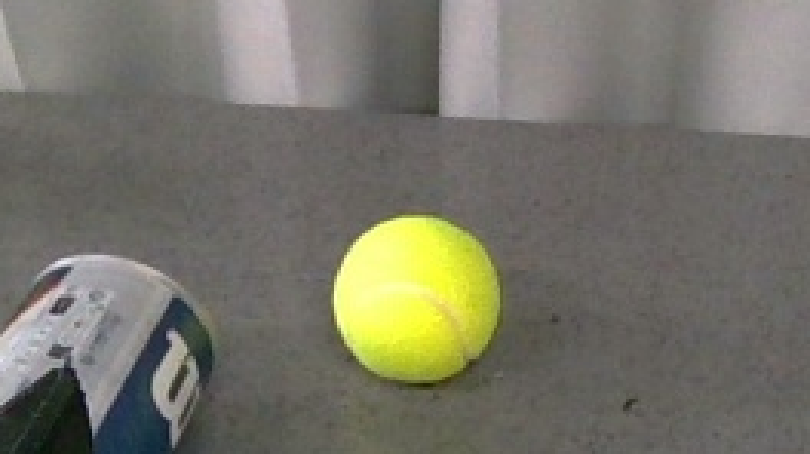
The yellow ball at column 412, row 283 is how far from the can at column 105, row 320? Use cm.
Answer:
11.7 centimeters
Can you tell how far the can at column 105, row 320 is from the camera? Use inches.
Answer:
16.7 inches
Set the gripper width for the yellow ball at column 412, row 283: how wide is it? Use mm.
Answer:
65 millimeters
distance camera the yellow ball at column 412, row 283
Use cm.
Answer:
47.8 centimeters
